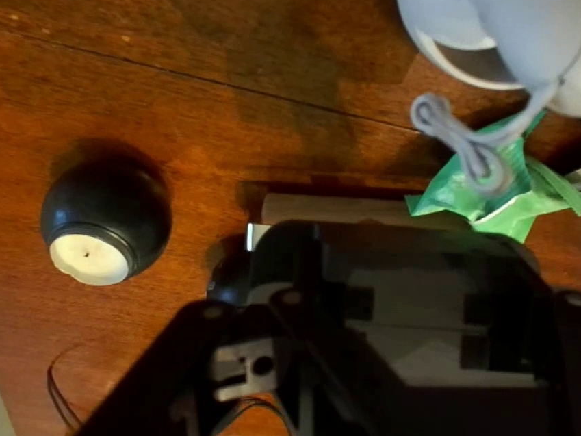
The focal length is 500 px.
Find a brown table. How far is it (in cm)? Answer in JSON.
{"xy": [194, 124], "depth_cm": 27.2}
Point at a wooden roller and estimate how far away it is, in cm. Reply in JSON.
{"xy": [337, 209], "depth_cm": 29.2}
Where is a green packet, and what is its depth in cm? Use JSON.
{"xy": [527, 197], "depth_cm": 26.8}
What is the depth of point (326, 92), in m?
0.254
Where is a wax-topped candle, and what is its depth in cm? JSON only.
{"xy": [105, 214], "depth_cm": 25.7}
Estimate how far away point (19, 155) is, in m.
0.291
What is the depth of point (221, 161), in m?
0.289
